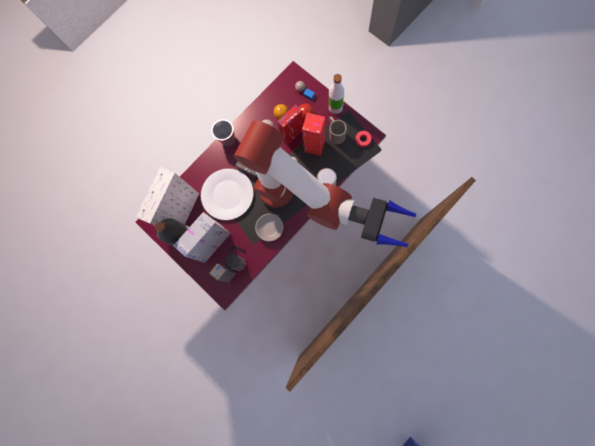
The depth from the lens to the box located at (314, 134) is 4.7 ft.
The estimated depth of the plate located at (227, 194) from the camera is 5.4 ft.
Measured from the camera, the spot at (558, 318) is 6.7 ft away.
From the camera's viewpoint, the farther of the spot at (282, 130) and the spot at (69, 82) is the spot at (69, 82).
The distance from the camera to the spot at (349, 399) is 6.7 ft.
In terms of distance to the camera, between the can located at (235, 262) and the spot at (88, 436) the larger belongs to the spot at (88, 436).
